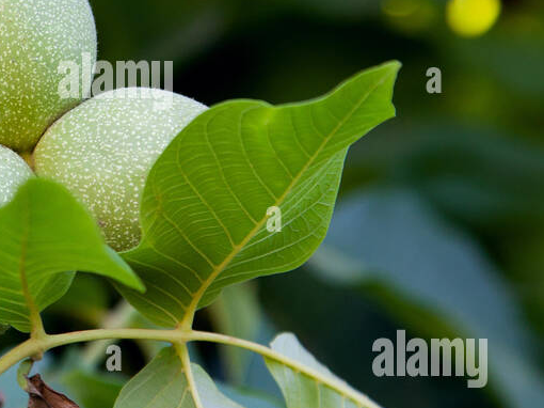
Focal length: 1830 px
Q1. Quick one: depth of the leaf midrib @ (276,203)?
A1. 36.7 centimetres.

